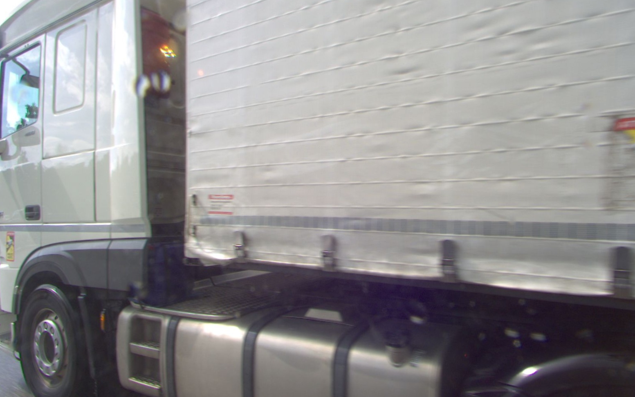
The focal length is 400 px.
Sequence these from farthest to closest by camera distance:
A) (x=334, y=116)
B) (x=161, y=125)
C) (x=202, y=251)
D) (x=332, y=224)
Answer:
(x=202, y=251)
(x=161, y=125)
(x=332, y=224)
(x=334, y=116)

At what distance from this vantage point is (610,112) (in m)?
1.20

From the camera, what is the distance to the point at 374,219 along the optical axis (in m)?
1.73

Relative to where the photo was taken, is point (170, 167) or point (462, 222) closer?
point (462, 222)

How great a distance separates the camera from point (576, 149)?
1193 millimetres

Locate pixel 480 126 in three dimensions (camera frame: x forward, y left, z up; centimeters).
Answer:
(142, -58, 24)

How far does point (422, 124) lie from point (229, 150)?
1.05 m

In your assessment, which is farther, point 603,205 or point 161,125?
point 161,125

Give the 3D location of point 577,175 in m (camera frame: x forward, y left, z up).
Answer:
(1.20, -0.79, 0.07)

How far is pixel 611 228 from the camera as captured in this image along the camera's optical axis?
4.38 ft

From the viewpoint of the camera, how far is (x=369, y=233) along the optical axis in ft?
5.59

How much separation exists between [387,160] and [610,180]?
0.73 m

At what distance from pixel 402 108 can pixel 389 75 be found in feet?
0.44

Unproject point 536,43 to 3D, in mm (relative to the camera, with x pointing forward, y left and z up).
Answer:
(1257, -689, 468)

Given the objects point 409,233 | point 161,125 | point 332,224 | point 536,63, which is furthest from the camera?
point 161,125

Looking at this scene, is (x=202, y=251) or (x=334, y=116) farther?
(x=202, y=251)

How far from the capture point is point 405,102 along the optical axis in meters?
1.56

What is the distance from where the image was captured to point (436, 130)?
1491 mm

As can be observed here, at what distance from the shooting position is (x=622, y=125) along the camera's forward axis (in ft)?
3.90

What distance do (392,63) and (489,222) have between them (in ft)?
2.24

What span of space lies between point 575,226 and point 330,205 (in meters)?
0.89

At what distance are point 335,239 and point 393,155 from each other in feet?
1.33

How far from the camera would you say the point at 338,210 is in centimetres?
170
